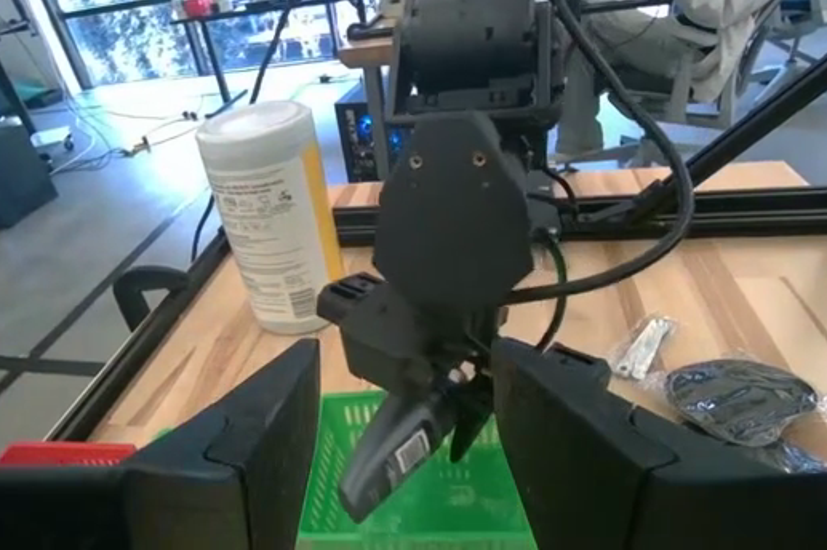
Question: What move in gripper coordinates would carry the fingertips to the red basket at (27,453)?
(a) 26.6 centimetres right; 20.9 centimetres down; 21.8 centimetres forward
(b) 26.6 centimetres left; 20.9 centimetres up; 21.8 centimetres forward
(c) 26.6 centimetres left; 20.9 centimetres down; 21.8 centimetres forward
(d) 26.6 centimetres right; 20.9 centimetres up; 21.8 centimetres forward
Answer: c

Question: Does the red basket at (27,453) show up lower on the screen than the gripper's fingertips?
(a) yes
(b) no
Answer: a

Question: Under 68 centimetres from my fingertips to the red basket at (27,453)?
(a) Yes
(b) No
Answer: a

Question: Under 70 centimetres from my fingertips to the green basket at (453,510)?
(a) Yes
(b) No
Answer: a

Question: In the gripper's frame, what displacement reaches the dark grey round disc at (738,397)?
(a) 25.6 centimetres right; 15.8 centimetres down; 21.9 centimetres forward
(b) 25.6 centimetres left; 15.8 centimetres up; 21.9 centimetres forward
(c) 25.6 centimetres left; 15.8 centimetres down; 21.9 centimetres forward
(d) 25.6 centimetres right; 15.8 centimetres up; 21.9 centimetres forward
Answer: a

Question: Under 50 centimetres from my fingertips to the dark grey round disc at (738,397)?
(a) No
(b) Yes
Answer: b

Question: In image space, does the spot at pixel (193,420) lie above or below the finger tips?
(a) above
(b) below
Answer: b

